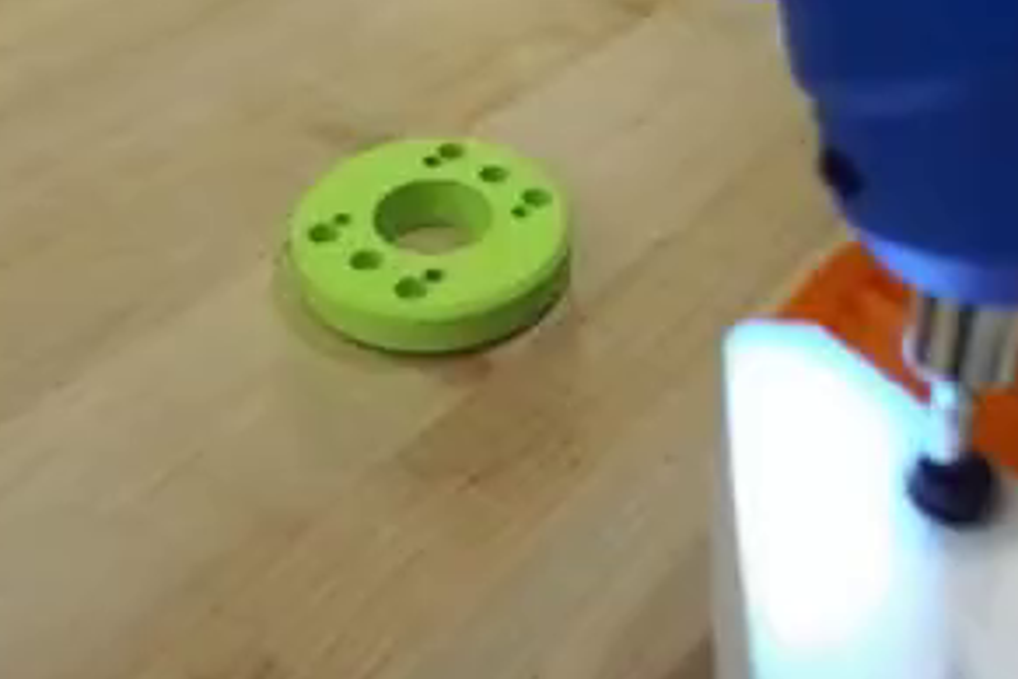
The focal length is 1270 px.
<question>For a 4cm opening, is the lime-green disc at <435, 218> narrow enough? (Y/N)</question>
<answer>N</answer>
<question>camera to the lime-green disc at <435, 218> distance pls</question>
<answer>about 0.429m</answer>
